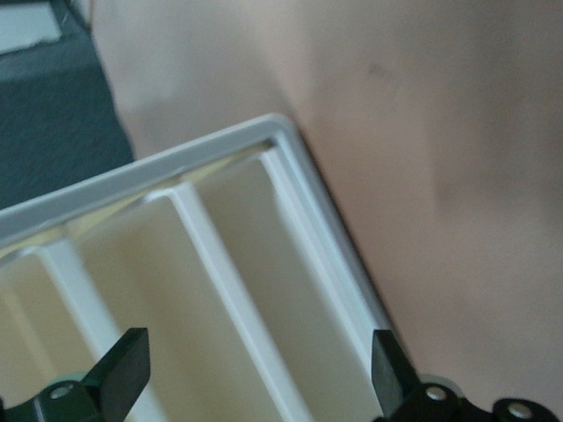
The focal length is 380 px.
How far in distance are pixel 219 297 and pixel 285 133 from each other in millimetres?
110

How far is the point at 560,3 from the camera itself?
0.396 ft

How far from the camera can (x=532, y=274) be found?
16.5 centimetres

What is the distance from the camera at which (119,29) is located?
1.426 ft

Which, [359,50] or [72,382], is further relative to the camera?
[359,50]

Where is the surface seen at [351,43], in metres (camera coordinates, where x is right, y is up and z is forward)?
(0.036, 0.085, 0.191)

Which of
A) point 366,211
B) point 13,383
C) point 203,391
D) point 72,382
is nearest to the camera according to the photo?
point 72,382

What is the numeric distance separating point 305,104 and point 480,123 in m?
0.110

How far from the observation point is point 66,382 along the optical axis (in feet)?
0.370

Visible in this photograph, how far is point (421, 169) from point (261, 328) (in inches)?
4.80

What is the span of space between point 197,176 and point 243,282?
0.067 m

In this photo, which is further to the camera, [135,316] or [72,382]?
[135,316]

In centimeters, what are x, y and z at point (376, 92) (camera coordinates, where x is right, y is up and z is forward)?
(4.8, 6.0, 19.1)

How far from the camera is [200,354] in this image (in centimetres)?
20.9

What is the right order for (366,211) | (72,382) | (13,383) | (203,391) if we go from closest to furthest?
(72,382), (13,383), (203,391), (366,211)

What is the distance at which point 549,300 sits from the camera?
0.535ft

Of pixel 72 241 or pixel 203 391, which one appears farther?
pixel 203 391

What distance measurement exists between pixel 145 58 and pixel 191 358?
334 millimetres

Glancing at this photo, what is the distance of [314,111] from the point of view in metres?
0.233

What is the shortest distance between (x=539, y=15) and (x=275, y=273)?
0.182 m

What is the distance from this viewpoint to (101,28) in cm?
48.2

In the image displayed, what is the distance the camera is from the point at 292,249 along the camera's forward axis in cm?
25.4

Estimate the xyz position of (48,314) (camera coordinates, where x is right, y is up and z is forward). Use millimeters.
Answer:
(-113, -50, 183)
